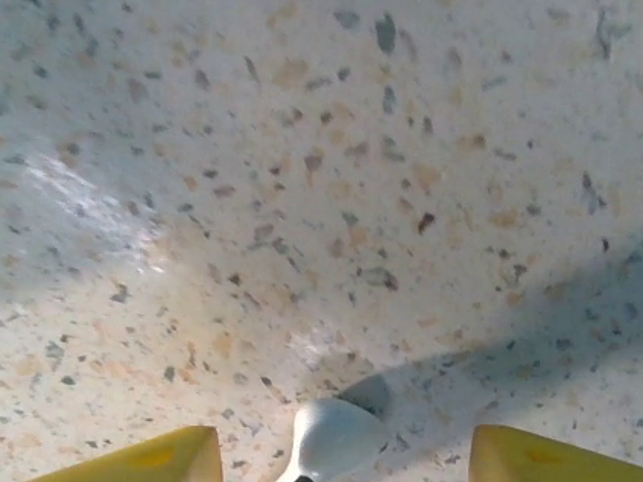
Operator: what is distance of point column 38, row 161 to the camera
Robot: 9.5 centimetres
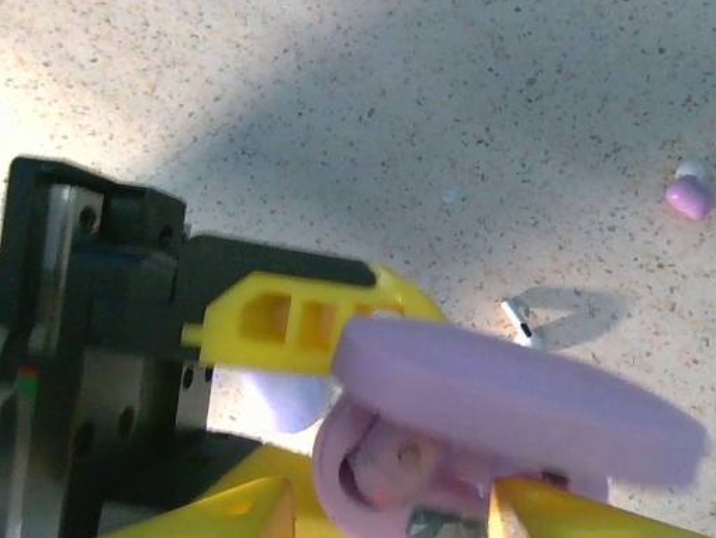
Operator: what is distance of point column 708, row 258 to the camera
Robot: 25.5 centimetres
